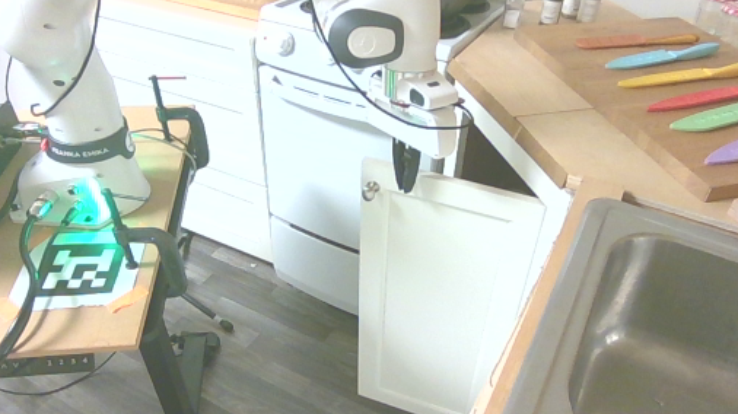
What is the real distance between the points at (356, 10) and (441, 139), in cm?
22.3
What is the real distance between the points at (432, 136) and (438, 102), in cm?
5.5
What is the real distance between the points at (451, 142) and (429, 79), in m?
0.102
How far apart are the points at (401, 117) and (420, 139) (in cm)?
5.5
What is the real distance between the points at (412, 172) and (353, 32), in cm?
27.5
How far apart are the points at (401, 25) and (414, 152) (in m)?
0.219
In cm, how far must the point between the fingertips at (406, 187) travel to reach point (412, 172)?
3.7
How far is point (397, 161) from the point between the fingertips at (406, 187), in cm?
5.2
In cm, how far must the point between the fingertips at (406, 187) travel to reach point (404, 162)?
5.6
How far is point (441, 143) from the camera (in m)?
0.880
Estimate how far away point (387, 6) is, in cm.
82.0
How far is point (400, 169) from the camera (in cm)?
99.5
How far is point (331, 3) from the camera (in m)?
0.871
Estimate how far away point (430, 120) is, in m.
0.869
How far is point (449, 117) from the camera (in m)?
0.877
